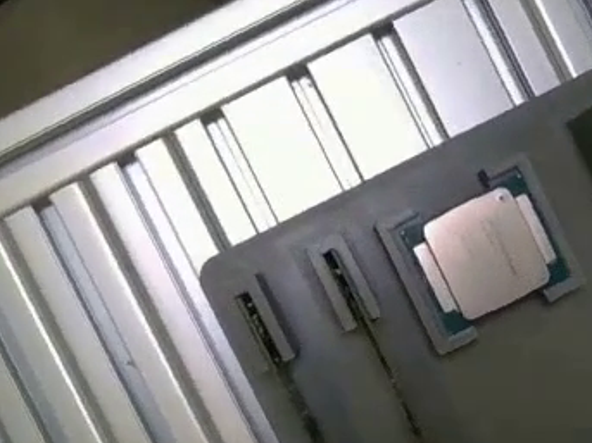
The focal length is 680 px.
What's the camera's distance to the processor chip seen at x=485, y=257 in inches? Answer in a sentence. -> It's roughly 10.2 inches from the lens.
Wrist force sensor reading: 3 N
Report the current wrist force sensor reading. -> The wrist force sensor reads 3 N.
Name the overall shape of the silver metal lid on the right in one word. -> Square
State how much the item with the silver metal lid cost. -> I can't tell its price from the photo.
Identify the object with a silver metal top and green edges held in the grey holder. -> It is a computer processor.
